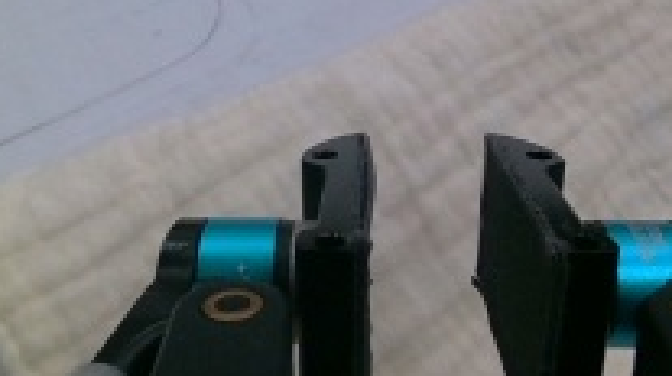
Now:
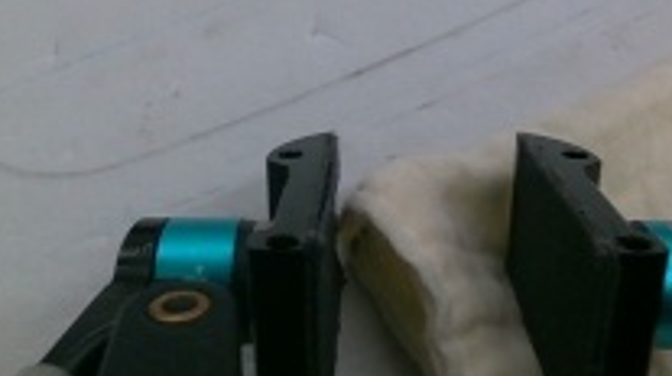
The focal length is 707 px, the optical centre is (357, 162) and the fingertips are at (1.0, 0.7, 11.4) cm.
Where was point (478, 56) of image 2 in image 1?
[93, 125]
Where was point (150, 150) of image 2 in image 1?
out of view
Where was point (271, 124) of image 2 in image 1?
out of view
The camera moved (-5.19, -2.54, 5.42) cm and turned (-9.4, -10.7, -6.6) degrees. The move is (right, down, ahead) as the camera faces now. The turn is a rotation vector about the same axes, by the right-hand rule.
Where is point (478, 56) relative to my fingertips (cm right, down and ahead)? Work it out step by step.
Same point in image 1: (93, 125)
Lens distortion: small
With the camera's turn undone = (93, 125) rotated by (9.4, 10.7, 6.6) degrees = (243, -11)
Disparity in x = 243 - 478 = -235 px
Pixels from centre = 243 - 357 = -114 px
Depth = (focal length · move right - pixels from centre · move ahead) / disparity = (707 · (-5.19) - (-114) · 5.42) / (-235) = (-3669.33 - (-617.88)) / (-235) = -3051.45 / (-235) = 13.0 cm
Right of the camera = (x - centre x) · depth / focal length = (478 - 357) · 13.0 / 707 = 2.2 cm
Down from the camera = (y - centre y) · depth / focal length = (56 - 162) · 13.0 / 707 = -1.9 cm
Offset = (right, down, depth) - fingertips = (2.2, -1.9, 13.0) - (1.0, 0.7, 11.4) = (1.2, -2.6, 1.6) cm
If I closed now, would that point be between the fingertips? no
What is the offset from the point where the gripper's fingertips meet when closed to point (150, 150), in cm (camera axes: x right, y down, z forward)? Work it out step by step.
Same point in image 1: out of view, so can't triangulate
Estimated depth ≈ 12.0 cm
Right of the camera = (x - centre x) · depth / focal length = (150 - 357) · 12.0 / 707 = -3.5 cm
Down from the camera = (y - centre y) · depth / focal length = (150 - 162) · 12.0 / 707 = -0.2 cm
Offset = (right, down, depth) - fingertips = (-3.5, -0.2, 12.0) - (1.0, 0.7, 11.4) = (-4.5, -0.9, 0.6) cm
If I closed now, would that point be between the fingertips? maybe
